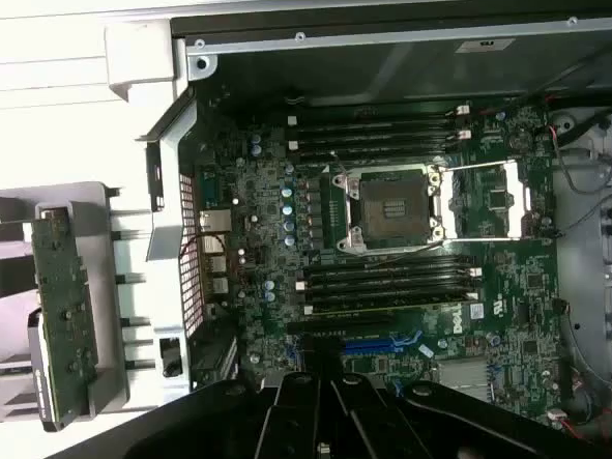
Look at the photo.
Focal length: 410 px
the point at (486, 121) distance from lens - 35.5 centimetres
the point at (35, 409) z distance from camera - 33.6 centimetres
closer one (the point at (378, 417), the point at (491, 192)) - the point at (378, 417)
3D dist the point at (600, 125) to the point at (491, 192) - 12.0 centimetres
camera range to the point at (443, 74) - 28.8 centimetres
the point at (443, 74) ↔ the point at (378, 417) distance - 26.3 centimetres
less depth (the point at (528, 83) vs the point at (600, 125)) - the point at (528, 83)
